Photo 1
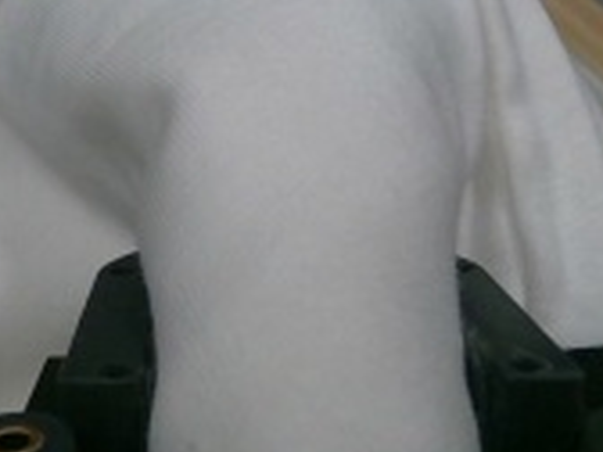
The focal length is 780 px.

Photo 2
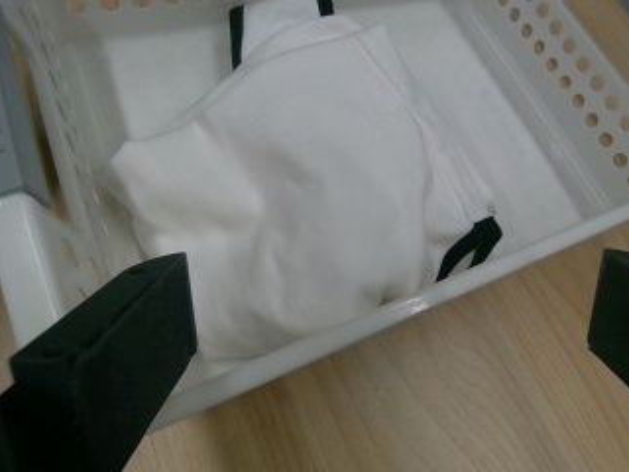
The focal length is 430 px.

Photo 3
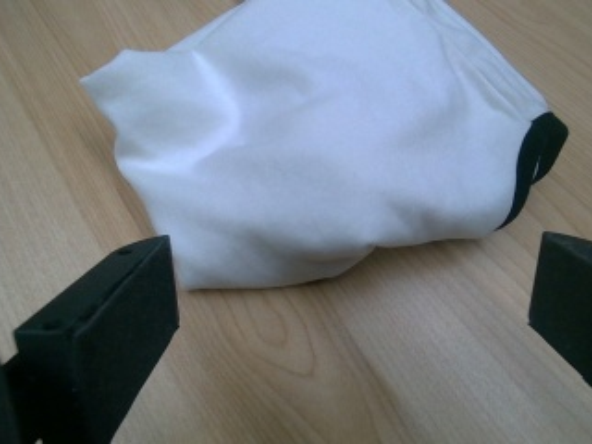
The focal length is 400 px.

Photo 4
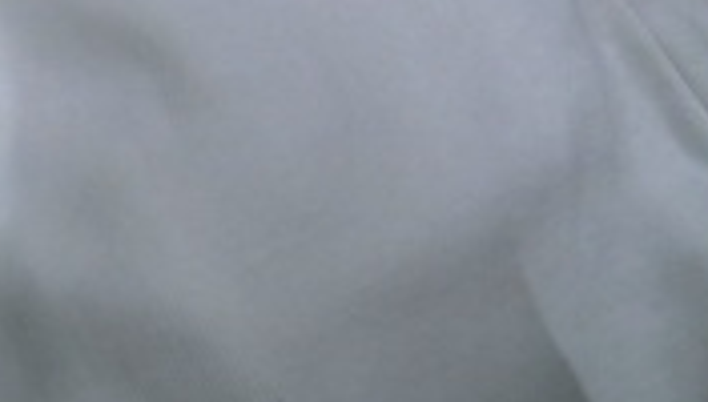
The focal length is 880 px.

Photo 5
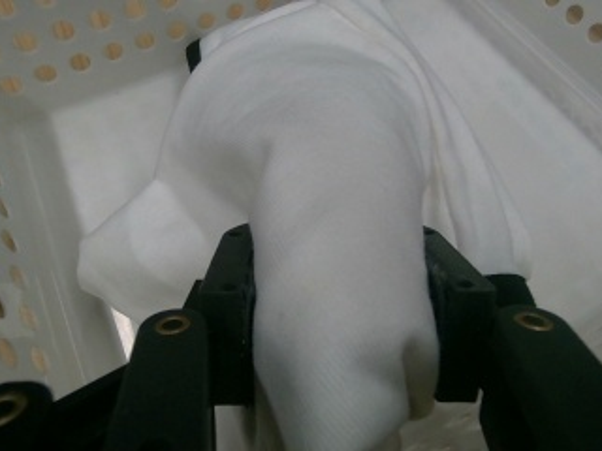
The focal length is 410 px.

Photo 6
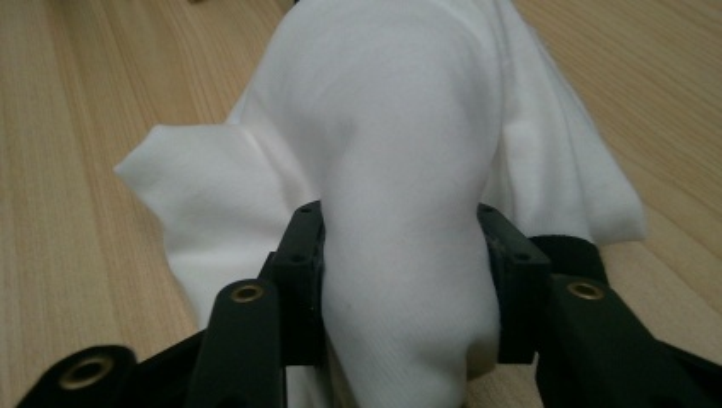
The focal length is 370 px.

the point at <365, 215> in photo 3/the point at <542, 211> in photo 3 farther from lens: The point at <542, 211> in photo 3
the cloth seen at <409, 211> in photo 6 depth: 69 millimetres
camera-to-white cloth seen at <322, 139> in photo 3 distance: 131 millimetres
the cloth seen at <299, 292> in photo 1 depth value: 66 millimetres
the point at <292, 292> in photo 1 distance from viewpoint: 66 millimetres
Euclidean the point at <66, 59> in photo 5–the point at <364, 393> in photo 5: 186 millimetres
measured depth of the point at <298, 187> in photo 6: 105 millimetres
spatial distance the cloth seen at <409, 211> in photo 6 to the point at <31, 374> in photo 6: 125 millimetres
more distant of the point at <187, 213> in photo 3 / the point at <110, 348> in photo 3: The point at <187, 213> in photo 3
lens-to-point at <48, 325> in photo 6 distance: 116 millimetres
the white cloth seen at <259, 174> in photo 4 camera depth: 105 millimetres
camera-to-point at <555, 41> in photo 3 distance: 231 millimetres
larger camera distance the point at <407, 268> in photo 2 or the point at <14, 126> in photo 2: The point at <407, 268> in photo 2
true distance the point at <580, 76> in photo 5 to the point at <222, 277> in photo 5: 223 millimetres
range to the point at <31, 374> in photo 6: 110 millimetres
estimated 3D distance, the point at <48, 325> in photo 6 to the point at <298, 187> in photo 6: 93 millimetres
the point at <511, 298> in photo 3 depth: 152 millimetres
